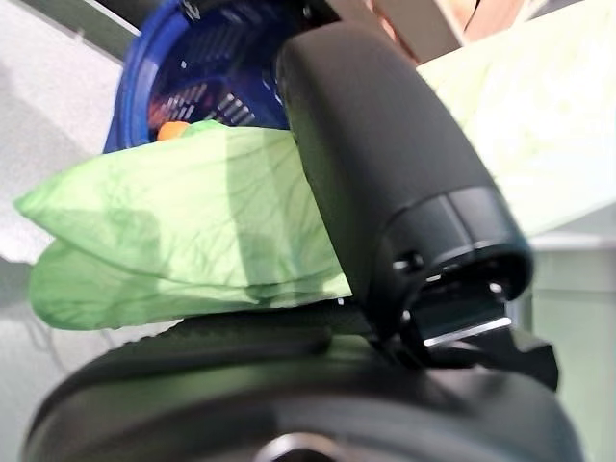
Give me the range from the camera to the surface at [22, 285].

43.0 centimeters

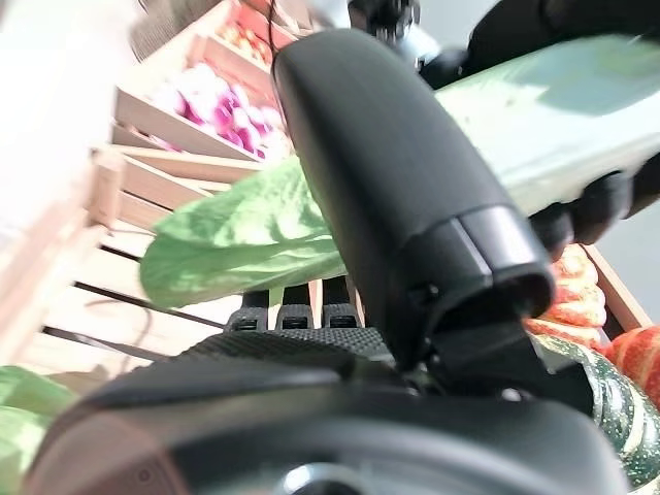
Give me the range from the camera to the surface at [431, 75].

20.9 centimeters

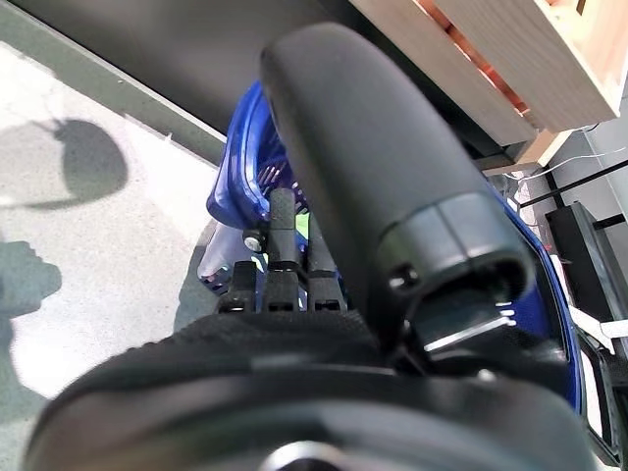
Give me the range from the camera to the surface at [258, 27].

40.0 centimeters

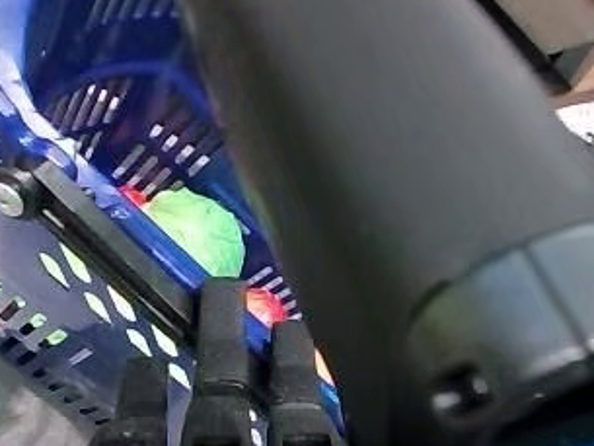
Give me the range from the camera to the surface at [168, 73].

47.3 centimeters

